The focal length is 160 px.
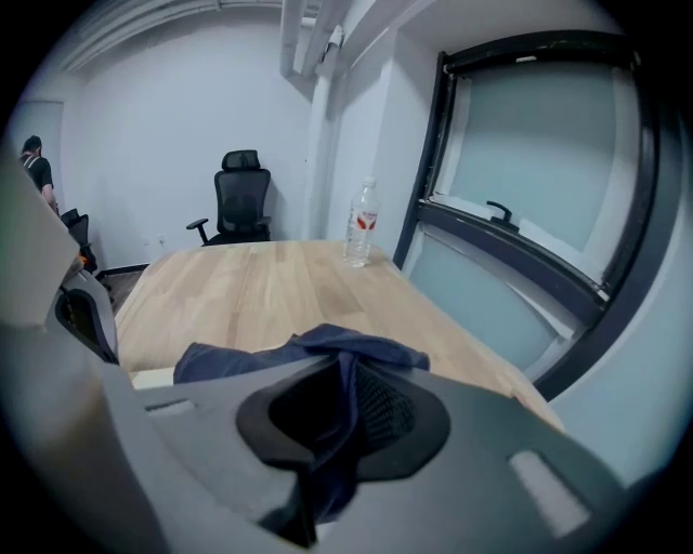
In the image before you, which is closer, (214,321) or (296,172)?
(214,321)

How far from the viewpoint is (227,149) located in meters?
1.094

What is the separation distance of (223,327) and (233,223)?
1.484 m

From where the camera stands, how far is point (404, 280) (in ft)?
1.400

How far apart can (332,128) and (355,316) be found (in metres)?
1.496

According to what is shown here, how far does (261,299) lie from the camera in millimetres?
291

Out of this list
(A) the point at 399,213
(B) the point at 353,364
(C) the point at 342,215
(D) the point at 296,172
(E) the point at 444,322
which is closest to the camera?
(B) the point at 353,364

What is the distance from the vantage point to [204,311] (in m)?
0.236

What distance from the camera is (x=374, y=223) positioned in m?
0.392

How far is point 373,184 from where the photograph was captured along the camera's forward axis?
348 mm

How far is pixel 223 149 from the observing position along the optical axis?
107.5 centimetres

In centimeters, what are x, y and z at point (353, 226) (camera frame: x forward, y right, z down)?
(38.9, 1.5, -12.4)

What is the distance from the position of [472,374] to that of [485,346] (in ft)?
0.298

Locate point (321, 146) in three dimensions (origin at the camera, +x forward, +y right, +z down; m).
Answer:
(1.039, -0.201, -0.995)

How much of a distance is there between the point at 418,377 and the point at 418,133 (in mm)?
975

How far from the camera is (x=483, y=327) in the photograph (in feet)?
1.823

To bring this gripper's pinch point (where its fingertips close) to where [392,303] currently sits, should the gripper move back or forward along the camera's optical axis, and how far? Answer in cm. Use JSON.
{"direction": "forward", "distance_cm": 23.1}

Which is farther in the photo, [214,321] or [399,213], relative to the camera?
[399,213]

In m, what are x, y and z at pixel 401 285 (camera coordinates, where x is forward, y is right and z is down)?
(0.407, 0.138, 0.021)

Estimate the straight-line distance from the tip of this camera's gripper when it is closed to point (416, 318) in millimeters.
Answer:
249

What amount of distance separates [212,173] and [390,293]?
6.259 feet

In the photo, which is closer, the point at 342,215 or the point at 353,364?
the point at 353,364

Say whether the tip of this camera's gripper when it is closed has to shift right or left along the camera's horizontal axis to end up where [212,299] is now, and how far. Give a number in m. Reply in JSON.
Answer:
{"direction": "left", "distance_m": 0.256}

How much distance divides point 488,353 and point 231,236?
5.862 feet

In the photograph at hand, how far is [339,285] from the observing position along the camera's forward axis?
36.9cm

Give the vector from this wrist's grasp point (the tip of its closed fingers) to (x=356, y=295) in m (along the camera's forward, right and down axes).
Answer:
(0.237, 0.027, -0.013)

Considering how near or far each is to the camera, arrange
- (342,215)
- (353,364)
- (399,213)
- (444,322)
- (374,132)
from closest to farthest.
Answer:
(353,364) < (444,322) < (374,132) < (399,213) < (342,215)
